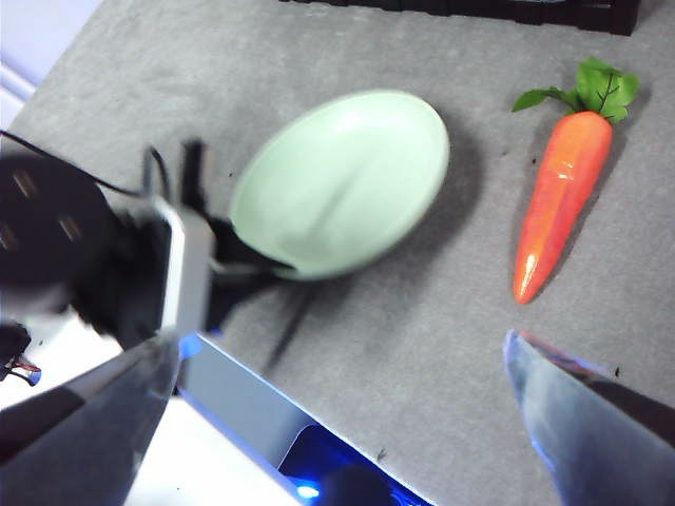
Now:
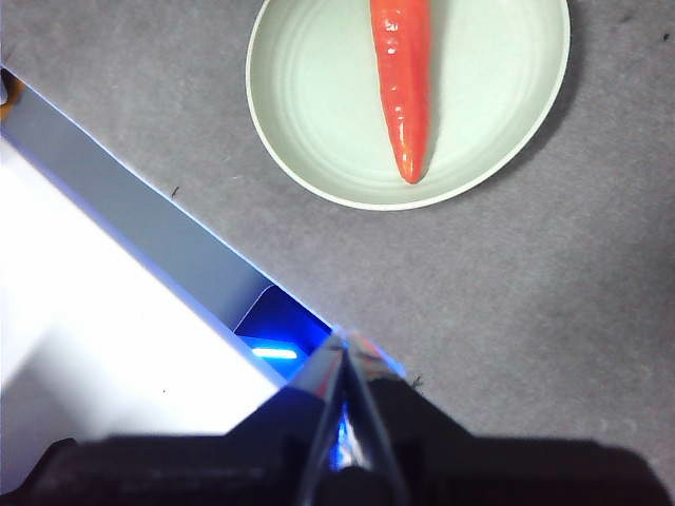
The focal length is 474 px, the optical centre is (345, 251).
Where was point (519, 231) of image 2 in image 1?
[448, 315]
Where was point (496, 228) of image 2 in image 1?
[431, 315]
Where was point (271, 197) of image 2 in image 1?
[264, 314]
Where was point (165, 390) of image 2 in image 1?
[179, 488]
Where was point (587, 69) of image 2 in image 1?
[482, 190]
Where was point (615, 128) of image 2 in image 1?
[507, 228]
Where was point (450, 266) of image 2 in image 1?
[400, 349]
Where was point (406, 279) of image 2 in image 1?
[367, 365]
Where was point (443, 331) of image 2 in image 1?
[399, 405]
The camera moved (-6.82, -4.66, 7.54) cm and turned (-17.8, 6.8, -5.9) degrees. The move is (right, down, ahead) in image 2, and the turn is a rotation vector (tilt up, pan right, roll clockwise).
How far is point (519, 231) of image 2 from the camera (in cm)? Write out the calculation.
Same point in image 1: (448, 315)
Lens distortion: small
Without the rotation = (448, 315) rotated by (17.8, -6.8, 5.9) degrees = (391, 174)
Disparity in x = 391 − 519 = -128 px
Pixels from centre = 391 − 345 = 46 px
Depth = (focal length × move right − pixels from centre × move ahead) / disparity = (474 × (-6.82) − 46 × 7.54) / (-128) = (-3232.68 − 346.84) / (-128) = -3579.52 / (-128) = 28.0 cm
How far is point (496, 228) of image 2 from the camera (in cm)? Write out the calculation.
Same point in image 1: (431, 315)
Lens distortion: small
Without the rotation = (431, 315) rotated by (17.8, -6.8, 5.9) degrees = (374, 172)
Disparity in x = 374 − 496 = -122 px
Pixels from centre = 374 − 345 = 29 px
Depth = (focal length × move right − pixels from centre × move ahead) / disparity = (474 × (-6.82) − 29 × 7.54) / (-122) = (-3232.68 − 218.66) / (-122) = -3451.34 / (-122) = 28.3 cm
